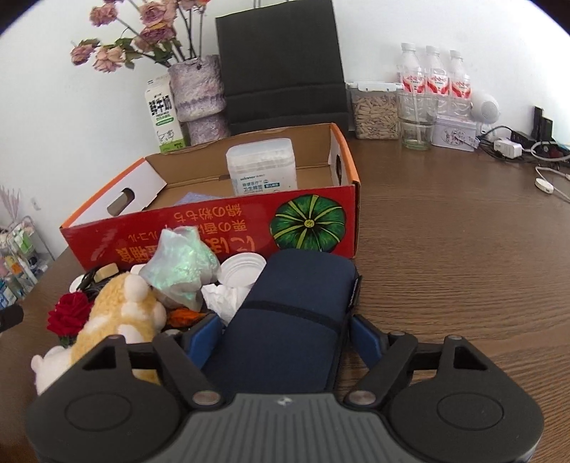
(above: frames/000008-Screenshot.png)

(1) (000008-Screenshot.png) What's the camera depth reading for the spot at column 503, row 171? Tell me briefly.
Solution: 13.3 inches, roughly.
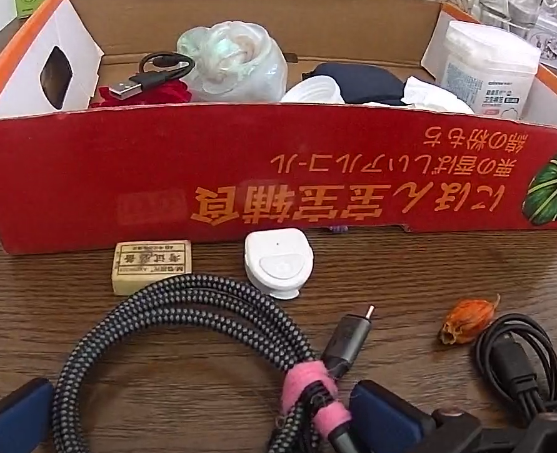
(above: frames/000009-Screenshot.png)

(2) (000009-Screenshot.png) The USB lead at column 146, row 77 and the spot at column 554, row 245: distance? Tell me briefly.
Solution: Around 9.6 inches.
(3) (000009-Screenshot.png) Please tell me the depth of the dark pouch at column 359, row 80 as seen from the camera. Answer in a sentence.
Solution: That's 11.5 inches.
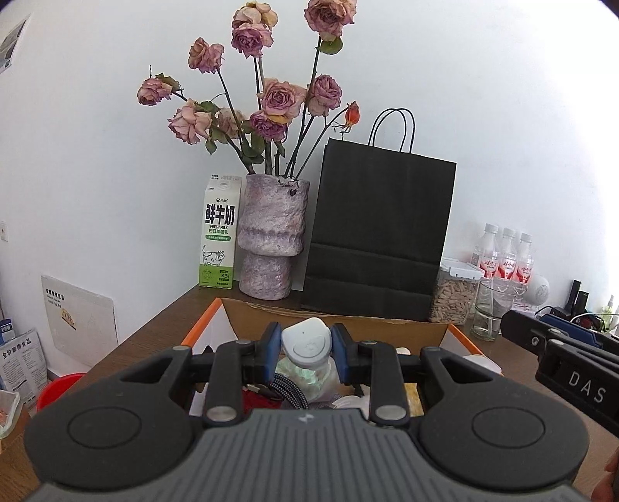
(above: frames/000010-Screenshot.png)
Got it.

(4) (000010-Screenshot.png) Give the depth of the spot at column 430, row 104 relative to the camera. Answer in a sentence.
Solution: I'd say 21.8 inches.
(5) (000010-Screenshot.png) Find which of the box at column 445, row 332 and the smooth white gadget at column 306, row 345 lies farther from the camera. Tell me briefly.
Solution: Looks like the box.
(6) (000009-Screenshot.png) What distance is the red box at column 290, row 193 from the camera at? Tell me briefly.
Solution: Looks like 7.5 inches.
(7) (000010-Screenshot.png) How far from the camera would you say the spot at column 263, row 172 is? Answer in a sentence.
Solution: It's 21.5 inches away.
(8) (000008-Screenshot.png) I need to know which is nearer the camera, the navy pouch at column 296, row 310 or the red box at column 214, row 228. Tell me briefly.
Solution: the navy pouch
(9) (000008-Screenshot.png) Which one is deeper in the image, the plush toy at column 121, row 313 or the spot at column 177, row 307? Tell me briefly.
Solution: The spot at column 177, row 307, I'd say.
